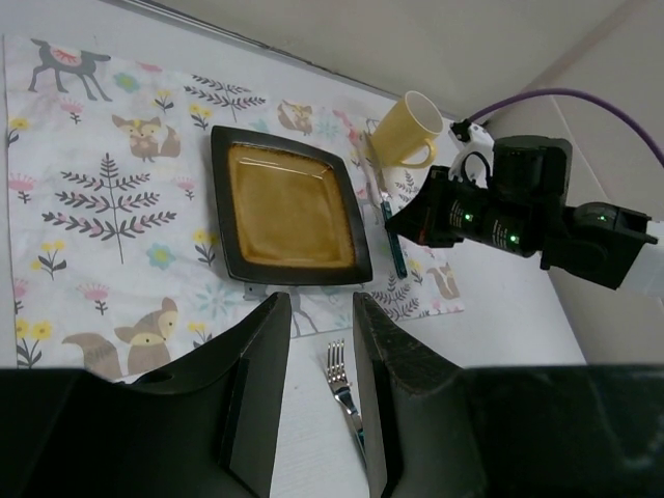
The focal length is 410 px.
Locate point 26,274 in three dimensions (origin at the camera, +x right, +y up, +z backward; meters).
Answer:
(-0.246, -0.016, -0.321)

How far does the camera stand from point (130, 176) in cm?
40.4

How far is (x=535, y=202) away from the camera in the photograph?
15.55 inches

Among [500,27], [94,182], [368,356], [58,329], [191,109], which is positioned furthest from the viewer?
[500,27]

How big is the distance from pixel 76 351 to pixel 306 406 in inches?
8.44

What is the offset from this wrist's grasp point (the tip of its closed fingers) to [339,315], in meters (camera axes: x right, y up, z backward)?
(0.012, -0.056, -0.334)

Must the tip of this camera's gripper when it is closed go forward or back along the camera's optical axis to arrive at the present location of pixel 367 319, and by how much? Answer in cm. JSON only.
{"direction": "back", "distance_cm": 3.9}

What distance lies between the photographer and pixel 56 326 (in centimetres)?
31.9

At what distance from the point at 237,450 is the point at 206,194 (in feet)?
1.346

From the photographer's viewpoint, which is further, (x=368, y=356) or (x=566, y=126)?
(x=566, y=126)

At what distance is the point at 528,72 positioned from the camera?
0.874 metres

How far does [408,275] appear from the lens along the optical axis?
58.0 centimetres

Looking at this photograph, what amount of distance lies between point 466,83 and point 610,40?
283 mm

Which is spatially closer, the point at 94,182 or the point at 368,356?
the point at 368,356

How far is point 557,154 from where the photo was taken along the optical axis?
0.374 m

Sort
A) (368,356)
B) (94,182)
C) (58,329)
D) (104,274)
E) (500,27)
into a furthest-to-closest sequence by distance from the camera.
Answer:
1. (500,27)
2. (94,182)
3. (104,274)
4. (58,329)
5. (368,356)

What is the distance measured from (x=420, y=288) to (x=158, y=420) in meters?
0.557

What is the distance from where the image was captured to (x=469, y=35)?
2.408 ft

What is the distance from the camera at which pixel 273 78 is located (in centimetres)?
59.8

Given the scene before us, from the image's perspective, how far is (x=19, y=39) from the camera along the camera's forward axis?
398 millimetres

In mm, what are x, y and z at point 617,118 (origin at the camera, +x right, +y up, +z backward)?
(559, 269, -792)

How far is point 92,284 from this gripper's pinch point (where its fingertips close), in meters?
0.282

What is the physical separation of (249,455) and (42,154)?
40.2 cm

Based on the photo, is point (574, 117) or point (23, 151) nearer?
point (23, 151)

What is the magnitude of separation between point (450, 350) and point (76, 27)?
605mm

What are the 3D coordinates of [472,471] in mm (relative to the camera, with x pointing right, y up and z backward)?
(10, -16, -29)

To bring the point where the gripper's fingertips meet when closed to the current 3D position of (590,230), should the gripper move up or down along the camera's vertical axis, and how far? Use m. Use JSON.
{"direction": "up", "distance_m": 0.039}
